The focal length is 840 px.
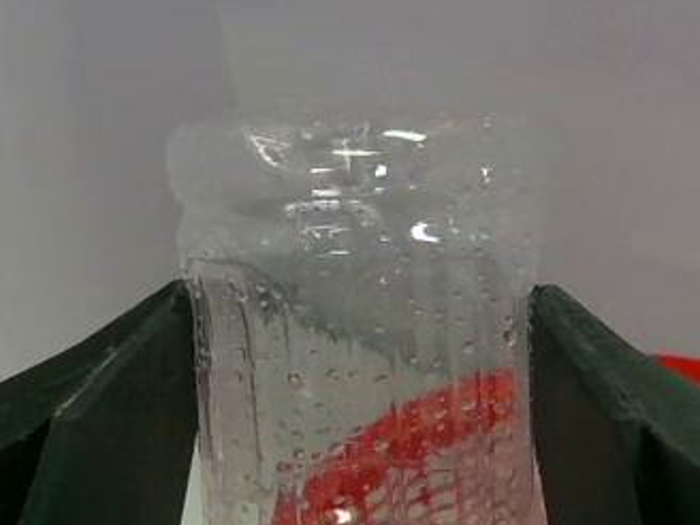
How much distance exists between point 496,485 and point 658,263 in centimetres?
33.4

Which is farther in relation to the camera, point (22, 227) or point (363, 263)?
point (22, 227)

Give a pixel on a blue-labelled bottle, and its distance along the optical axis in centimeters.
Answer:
[359, 304], 14.7 centimeters

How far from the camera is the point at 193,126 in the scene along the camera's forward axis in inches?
21.20

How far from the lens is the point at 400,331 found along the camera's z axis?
149 millimetres

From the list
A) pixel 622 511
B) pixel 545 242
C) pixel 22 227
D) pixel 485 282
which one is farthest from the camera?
pixel 545 242

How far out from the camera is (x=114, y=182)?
0.493 m

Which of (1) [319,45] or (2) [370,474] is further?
(1) [319,45]

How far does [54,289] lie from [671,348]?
354mm

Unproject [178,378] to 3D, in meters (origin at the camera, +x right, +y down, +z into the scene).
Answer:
(-0.026, 0.017, 0.129)

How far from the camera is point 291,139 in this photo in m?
0.153

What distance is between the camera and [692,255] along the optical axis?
43.3 cm

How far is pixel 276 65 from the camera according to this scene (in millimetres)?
506

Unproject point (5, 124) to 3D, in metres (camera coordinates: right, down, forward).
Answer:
(-0.170, -0.068, 0.417)

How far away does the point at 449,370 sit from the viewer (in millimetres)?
150

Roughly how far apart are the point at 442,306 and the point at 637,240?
32.8 cm

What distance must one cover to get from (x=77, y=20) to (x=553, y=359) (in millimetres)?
384

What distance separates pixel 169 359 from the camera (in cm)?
12.4
